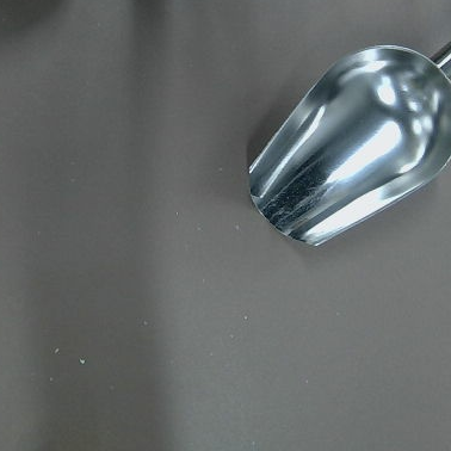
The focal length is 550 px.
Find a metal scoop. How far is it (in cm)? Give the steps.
Pixel: (372, 134)
Edge pixels: (382, 47), (449, 158)
Size in the image = √((449 − 382)² + (158 − 47)²) = 130 px
Real size ≈ 8.4 cm
Depth = focal length × real size ÷ size in the image = 550 × 8.4 ÷ 130 = 35.5 cm
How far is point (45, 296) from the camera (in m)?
0.39
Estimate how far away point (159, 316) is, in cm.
38.9
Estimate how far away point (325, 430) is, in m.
0.39
